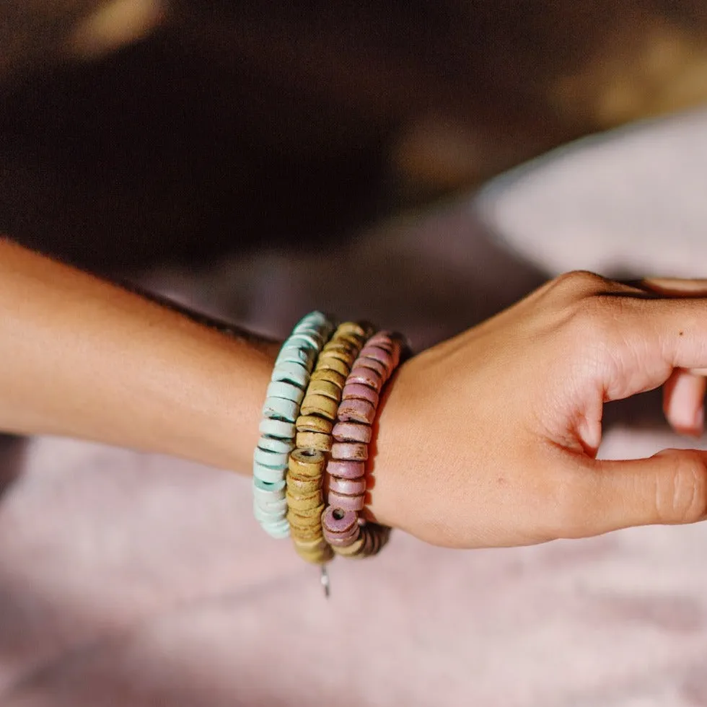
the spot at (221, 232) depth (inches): 17
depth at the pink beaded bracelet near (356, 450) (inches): 12
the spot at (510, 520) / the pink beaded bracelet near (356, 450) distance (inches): 2
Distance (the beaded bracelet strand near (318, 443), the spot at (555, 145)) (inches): 7
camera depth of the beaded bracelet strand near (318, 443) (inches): 12
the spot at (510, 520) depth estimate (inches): 11
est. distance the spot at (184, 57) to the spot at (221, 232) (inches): 3
